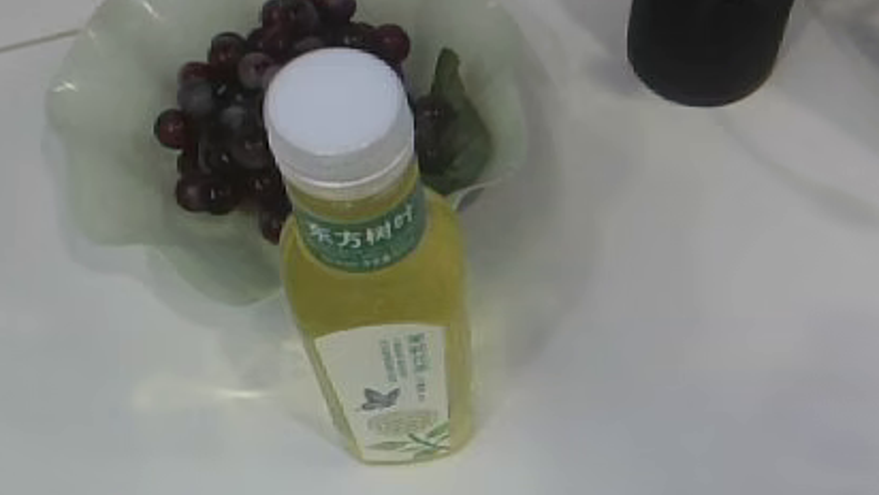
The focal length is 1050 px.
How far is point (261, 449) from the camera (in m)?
0.46
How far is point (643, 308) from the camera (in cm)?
49.5
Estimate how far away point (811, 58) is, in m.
0.56
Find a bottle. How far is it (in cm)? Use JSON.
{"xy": [374, 261], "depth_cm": 32.7}
